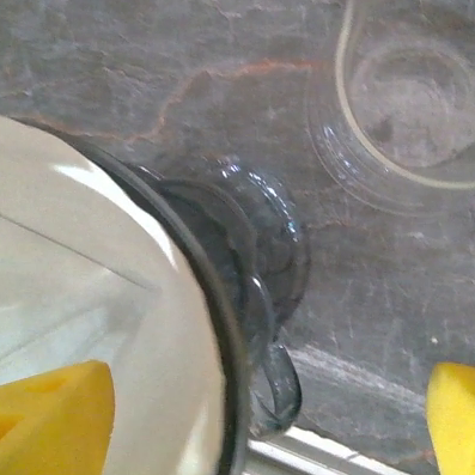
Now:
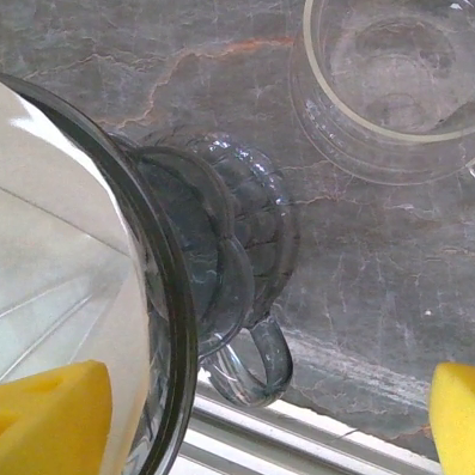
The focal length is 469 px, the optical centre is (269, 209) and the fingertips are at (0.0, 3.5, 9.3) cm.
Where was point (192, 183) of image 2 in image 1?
[212, 215]
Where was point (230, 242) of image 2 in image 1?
[251, 274]
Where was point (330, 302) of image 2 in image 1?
[337, 326]
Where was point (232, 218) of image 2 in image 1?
[254, 250]
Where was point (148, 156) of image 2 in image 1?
[169, 188]
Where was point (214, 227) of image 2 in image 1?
[236, 260]
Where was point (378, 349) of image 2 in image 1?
[383, 375]
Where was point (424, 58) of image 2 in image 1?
[439, 88]
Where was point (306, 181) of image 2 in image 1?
[318, 205]
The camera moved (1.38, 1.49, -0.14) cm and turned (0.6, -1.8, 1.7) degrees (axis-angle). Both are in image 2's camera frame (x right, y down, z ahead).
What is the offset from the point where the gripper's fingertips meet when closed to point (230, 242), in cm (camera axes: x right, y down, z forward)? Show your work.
Match in image 1: (251, 274)
Lens distortion: small
Corrected for the turn = (251, 274) rotated by (-0.6, 1.8, -1.7) degrees = (268, 279)
Disparity in x = 268 − 230 = 38 px
Pixels from centre = 268 − 269 = -1 px
Depth = (focal length × move right − pixels from centre × move ahead) / disparity = (469 × 1.38 − (-1) × (-0.14)) / 38 = (647.22 − 0.14) / 38 = 647.08 / 38 = 17.0 cm
Right of the camera = (x − centre x) × depth / focal length = (230 − 269) × 17.0 / 469 = -1.4 cm
Down from the camera = (y − centre y) × depth / focal length = (242 − 209) × 17.0 / 469 = 1.2 cm
From the fingertips = (right, down, depth) − fingertips = (-1.4, 1.2, 17.0) − (0.0, 3.5, 9.3) = (-1.4, -2.3, 7.7) cm
Between the fingers? no
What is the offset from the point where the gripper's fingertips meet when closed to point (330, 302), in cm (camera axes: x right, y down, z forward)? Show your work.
Match in image 1: (337, 326)
Lens distortion: small
Corrected for the turn = (337, 326) rotated by (-0.6, 1.8, -1.7) degrees = (356, 330)
Disparity in y = 330 − 302 = 28 px
Pixels from centre = 330 − 209 = 121 px
Depth = (focal length × move down − pixels from centre × move ahead) / disparity = (469 × 1.49 − 121 × (-0.14)) / 28 = (698.81 − (-16.94)) / 28 = 715.75 / 28 = 25.6 cm
Right of the camera = (x − centre x) × depth / focal length = (330 − 269) × 25.6 / 469 = 3.3 cm
Down from the camera = (y − centre y) × depth / focal length = (302 − 209) × 25.6 / 469 = 5.1 cm
From the fingertips = (right, down, depth) − fingertips = (3.3, 5.1, 25.6) − (0.0, 3.5, 9.3) = (3.3, 1.6, 16.3) cm
Between the fingers? no
